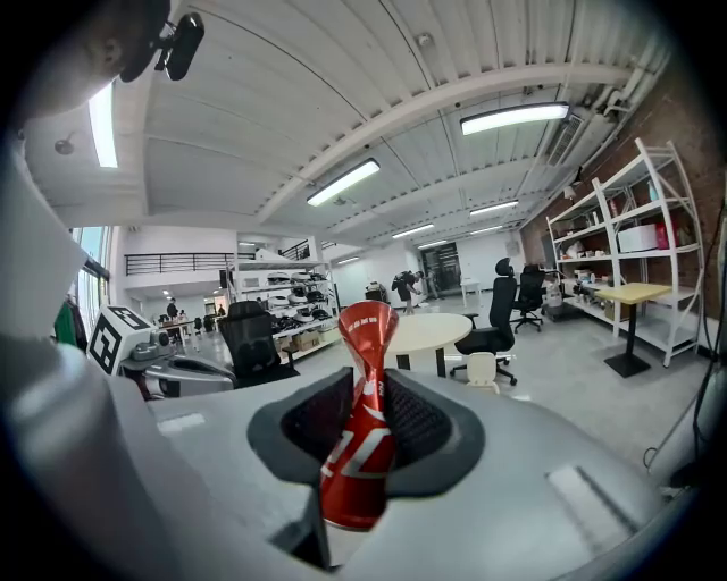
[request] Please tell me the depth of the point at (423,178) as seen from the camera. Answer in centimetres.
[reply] 257.3 centimetres
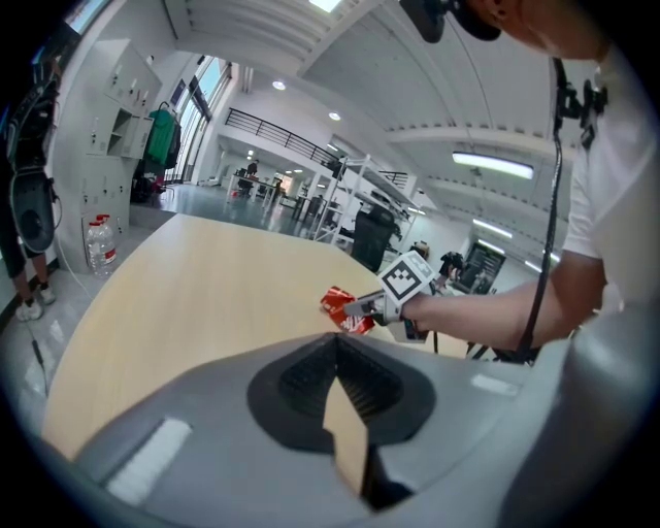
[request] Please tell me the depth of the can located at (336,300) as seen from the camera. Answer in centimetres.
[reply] 37.8 centimetres
